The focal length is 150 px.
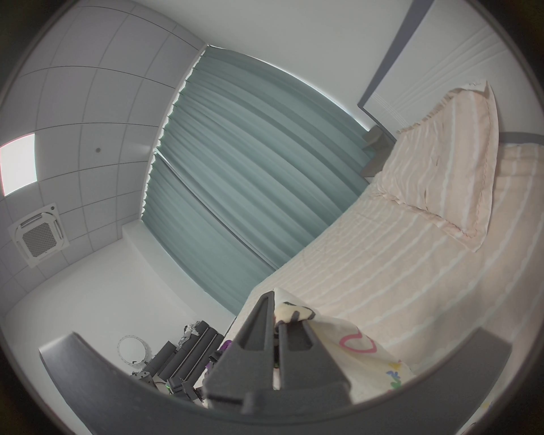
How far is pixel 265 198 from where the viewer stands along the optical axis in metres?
1.525

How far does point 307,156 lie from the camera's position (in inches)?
50.42

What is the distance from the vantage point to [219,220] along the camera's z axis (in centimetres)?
179.6

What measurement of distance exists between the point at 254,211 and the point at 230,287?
1.405 m

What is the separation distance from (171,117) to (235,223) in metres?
1.774

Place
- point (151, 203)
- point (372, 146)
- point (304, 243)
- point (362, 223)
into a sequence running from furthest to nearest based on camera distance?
point (151, 203)
point (304, 243)
point (372, 146)
point (362, 223)

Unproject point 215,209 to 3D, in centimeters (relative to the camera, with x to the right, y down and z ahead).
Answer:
(-69.9, -9.6, 175.6)

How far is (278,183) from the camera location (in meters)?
1.436

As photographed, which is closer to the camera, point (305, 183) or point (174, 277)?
point (305, 183)

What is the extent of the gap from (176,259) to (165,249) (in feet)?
1.027

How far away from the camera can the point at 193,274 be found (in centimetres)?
238.1

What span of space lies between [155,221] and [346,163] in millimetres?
3112

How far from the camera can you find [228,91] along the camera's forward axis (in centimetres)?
125.1

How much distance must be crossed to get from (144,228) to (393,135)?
3.867 metres

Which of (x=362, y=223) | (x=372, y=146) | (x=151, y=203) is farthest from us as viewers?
(x=151, y=203)

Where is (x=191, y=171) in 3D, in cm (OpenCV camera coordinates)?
(-103.7, -59.5, 169.6)

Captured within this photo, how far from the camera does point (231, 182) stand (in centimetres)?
158.1

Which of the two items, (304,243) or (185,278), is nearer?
(304,243)

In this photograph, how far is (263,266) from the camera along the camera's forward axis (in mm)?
1829

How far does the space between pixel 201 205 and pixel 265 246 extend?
1.007 meters

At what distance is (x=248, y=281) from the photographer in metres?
2.026

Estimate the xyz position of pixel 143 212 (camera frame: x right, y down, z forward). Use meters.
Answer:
(-2.577, -0.110, 2.370)

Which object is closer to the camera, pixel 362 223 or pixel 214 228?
pixel 362 223
